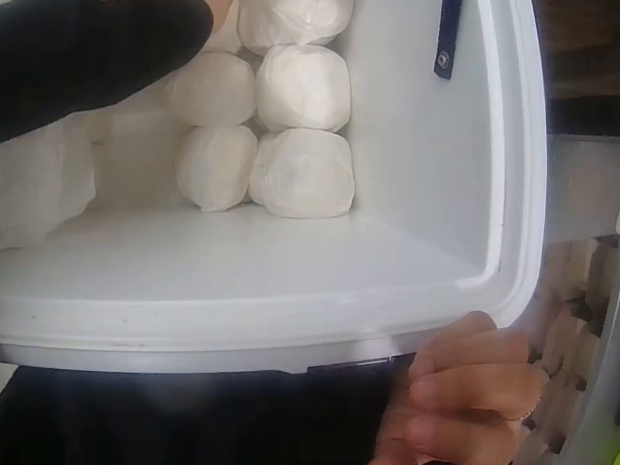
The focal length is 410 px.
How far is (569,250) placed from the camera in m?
1.25

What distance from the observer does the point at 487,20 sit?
0.19m

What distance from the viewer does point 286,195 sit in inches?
13.41

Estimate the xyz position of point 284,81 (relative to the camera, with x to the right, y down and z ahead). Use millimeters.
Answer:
(-19, -129, 339)

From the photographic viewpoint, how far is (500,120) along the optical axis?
19.9 cm

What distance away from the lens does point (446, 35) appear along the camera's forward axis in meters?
0.21

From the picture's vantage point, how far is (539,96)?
0.609 ft

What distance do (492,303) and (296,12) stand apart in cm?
25.9

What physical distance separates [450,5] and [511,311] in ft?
0.55

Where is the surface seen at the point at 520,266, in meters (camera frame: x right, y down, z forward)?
(0.115, 0.020, 0.201)

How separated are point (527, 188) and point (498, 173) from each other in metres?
0.02

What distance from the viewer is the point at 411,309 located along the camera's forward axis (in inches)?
7.60

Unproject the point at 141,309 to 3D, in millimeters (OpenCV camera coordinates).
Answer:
(-75, 36, 175)

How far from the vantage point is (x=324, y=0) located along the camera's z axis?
303 millimetres

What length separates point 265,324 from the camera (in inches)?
7.11
